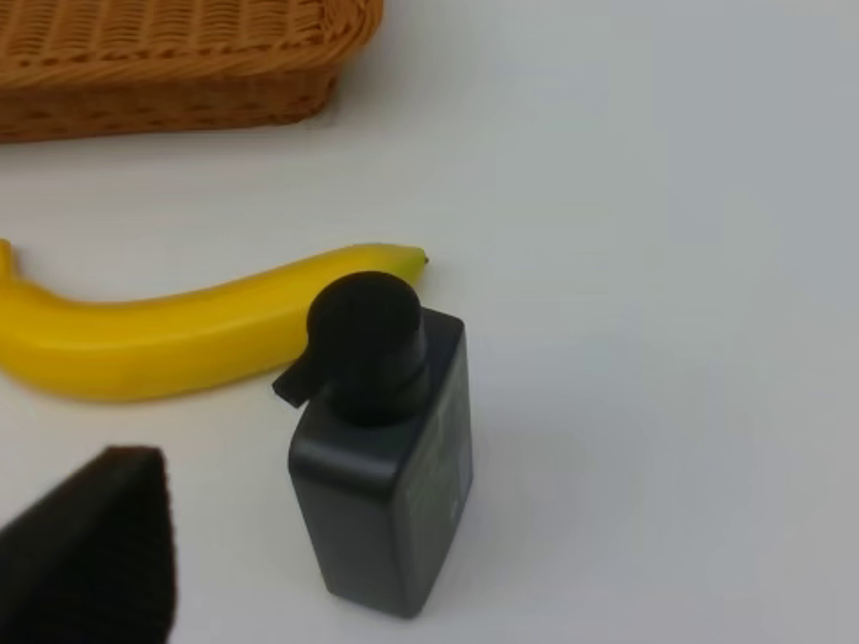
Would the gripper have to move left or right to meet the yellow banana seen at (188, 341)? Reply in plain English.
To line up with the yellow banana seen at (188, 341), the gripper must shift left.
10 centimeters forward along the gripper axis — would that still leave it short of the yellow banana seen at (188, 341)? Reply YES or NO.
YES
